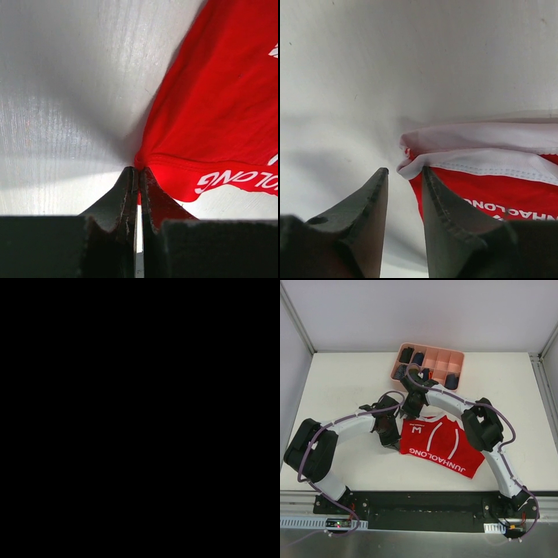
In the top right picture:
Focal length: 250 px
distance left right from fingers to the white-edged hem at 486,159?
Answer:
right: 41 mm
